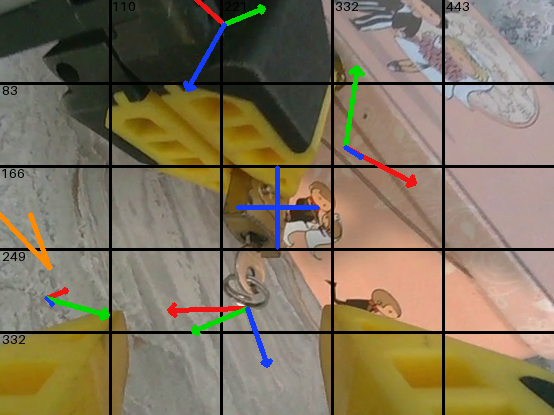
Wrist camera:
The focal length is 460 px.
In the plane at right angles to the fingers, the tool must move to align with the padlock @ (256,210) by 1 cm right and 0 cm up.
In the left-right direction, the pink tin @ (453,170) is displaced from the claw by 8 cm right.
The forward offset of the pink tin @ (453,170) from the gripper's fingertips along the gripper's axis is 7 cm.
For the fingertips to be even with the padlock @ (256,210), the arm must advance 5 cm.
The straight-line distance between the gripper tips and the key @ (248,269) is 5 cm.
